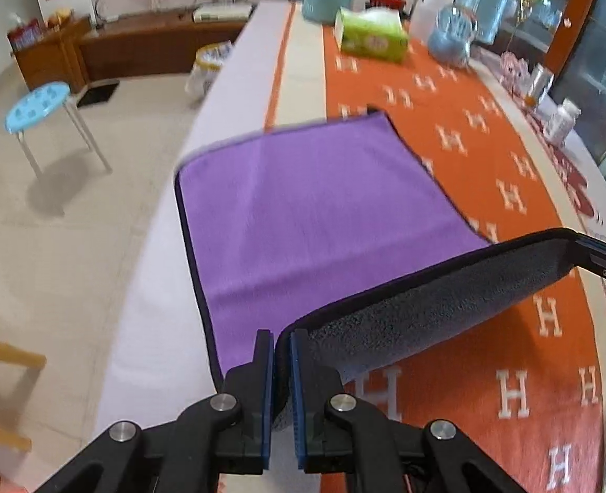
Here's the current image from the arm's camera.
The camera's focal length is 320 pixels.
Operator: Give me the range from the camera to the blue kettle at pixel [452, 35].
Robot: 550 millimeters
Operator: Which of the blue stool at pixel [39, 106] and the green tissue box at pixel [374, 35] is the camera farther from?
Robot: The blue stool
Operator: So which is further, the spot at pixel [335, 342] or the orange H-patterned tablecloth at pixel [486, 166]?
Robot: The orange H-patterned tablecloth at pixel [486, 166]
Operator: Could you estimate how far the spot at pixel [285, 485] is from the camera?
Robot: 187 millimeters
